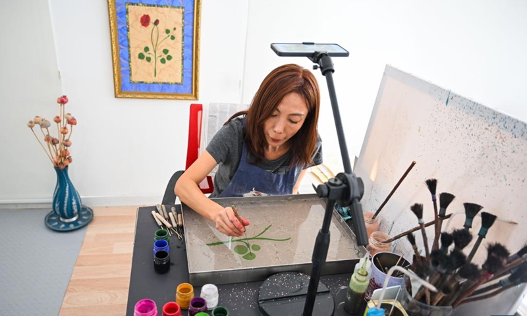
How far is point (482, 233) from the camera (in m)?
0.83
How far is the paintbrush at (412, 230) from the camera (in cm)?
99.3
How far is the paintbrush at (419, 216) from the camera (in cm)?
89.1
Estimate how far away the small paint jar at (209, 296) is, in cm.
93.8
